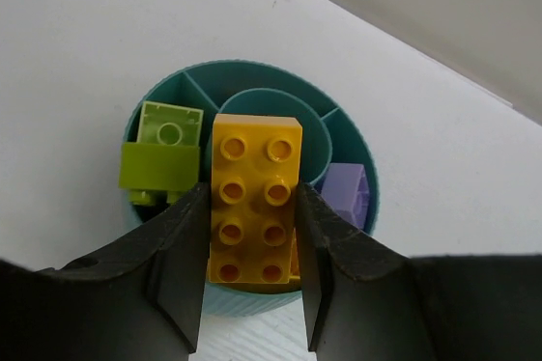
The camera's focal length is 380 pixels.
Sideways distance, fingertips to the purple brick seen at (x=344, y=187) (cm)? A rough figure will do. right: 5 cm
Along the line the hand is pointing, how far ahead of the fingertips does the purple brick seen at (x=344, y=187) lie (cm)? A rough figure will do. 3 cm
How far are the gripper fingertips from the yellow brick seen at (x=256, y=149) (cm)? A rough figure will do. 2 cm
